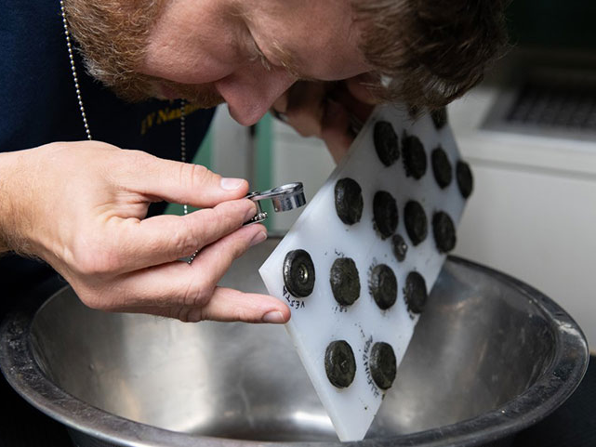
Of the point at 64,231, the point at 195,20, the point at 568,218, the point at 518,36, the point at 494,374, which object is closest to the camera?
the point at 64,231

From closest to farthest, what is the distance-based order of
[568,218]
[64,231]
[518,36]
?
[64,231]
[568,218]
[518,36]

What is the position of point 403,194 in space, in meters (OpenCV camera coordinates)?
(0.10, -0.03, 0.73)

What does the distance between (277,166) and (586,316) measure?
59 centimetres

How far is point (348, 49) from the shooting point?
568mm

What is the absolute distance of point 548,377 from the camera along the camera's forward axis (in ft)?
1.79

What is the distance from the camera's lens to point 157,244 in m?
0.48

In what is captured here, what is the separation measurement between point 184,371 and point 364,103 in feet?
1.12

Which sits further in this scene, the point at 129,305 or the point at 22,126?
the point at 22,126

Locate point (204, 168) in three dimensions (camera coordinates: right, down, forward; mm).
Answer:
(-63, -37, 517)

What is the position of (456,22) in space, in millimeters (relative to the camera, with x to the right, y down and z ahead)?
(109, -139, 533)

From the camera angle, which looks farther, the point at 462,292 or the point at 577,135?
the point at 577,135

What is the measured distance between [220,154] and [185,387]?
28.6 inches

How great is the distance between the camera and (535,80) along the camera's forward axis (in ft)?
4.68

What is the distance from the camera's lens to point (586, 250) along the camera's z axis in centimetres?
123

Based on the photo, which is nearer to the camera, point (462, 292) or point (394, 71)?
point (394, 71)

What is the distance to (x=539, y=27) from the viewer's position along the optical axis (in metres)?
1.44

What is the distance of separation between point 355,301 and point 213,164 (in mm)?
849

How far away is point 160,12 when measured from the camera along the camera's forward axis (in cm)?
61

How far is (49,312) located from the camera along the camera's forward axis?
2.14 ft

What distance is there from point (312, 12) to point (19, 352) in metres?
0.32

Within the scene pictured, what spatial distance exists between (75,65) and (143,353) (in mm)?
284

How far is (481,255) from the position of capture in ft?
4.33
